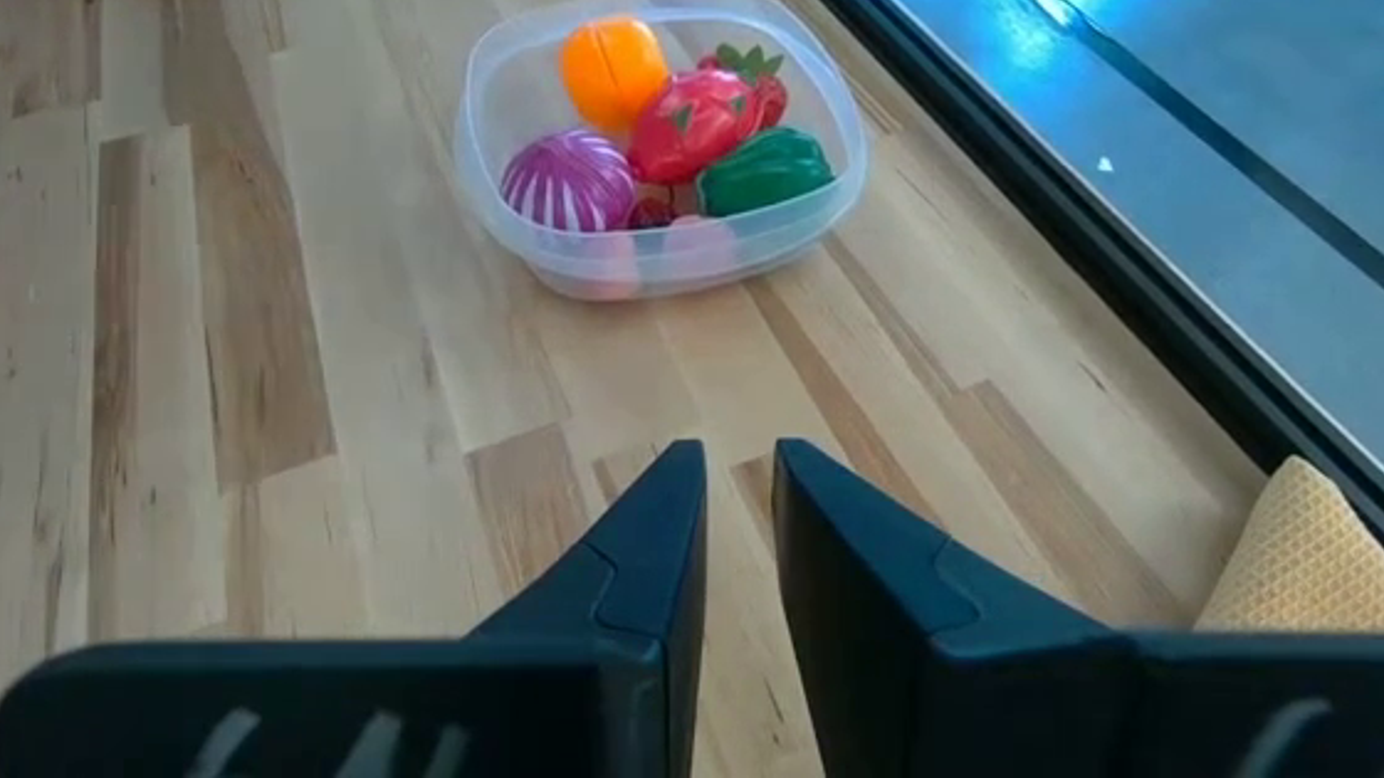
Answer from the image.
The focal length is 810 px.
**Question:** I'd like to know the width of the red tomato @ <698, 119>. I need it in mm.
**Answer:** About 36 millimetres.

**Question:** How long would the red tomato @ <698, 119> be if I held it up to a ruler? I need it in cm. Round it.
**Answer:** About 6 centimetres.

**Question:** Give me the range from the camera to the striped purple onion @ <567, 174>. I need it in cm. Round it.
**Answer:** About 34 centimetres.

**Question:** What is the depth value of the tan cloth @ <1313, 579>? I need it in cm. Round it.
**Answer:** About 25 centimetres.

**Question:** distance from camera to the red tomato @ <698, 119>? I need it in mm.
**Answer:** About 350 millimetres.

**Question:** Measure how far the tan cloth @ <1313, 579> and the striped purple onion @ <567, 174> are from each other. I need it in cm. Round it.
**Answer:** About 30 centimetres.

